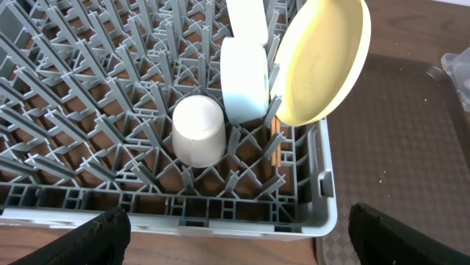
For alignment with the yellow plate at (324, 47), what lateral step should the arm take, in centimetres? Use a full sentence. The lateral move that lines the hand up with the yellow plate at (324, 47) is 11.6 cm right.
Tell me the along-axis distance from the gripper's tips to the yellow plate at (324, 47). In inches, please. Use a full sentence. Along the gripper's pointing direction, the yellow plate at (324, 47) lies ahead of the fingertips by 10.4 in.
